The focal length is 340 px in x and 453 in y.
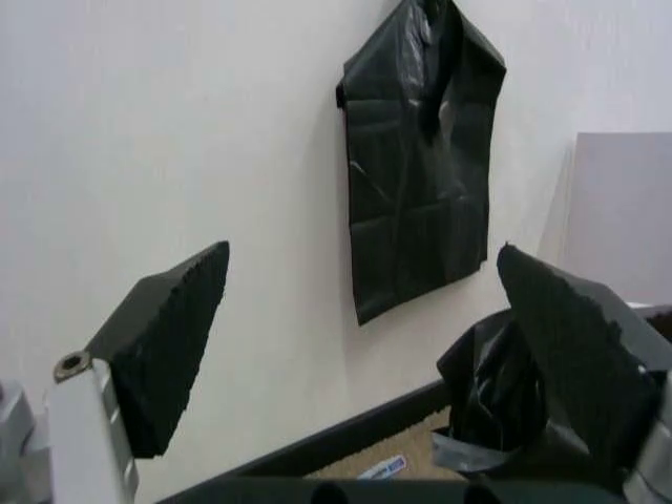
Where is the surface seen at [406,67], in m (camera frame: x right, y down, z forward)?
(0.103, -0.206, 0.489)

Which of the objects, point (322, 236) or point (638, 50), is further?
point (638, 50)

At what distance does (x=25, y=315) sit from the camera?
37.2 centimetres

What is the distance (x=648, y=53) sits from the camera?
797 mm

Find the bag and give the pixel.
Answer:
(494,405)

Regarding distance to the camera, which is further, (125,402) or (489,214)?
(489,214)

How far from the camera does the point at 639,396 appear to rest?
70 millimetres

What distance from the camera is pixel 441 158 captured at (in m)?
0.55

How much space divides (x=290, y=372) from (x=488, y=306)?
0.43 meters

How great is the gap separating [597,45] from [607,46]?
3.5cm

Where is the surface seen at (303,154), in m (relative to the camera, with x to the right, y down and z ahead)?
(-0.045, -0.109, 0.483)

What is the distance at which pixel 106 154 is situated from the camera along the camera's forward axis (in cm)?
38.1

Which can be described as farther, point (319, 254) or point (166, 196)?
point (319, 254)

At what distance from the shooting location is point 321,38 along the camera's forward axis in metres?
0.47

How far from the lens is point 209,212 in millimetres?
439

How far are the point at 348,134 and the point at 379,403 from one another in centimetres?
37.4

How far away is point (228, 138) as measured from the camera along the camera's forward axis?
435 millimetres
